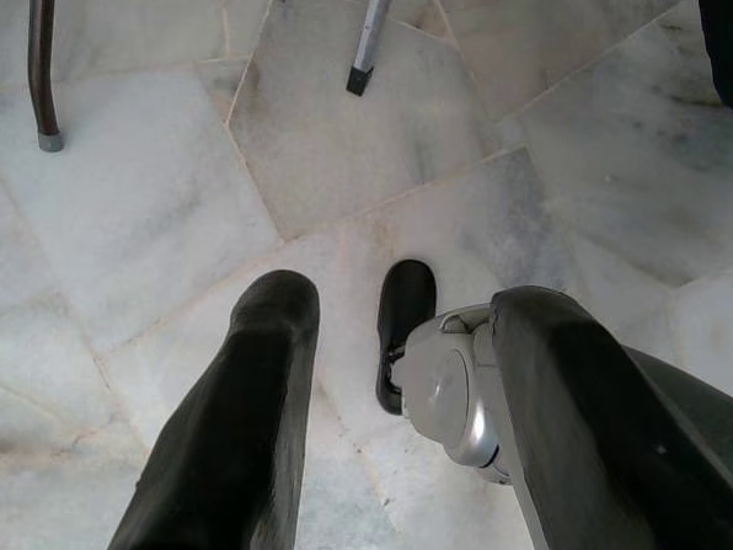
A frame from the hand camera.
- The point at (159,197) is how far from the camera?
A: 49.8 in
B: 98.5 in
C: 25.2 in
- C
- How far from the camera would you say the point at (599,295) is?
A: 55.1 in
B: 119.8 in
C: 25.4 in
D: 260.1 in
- C
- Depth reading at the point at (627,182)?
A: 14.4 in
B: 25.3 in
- B
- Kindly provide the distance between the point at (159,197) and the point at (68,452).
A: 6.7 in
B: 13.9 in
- B
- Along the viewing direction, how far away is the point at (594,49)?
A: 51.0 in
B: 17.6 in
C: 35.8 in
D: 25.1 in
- D
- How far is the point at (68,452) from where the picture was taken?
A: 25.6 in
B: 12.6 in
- A
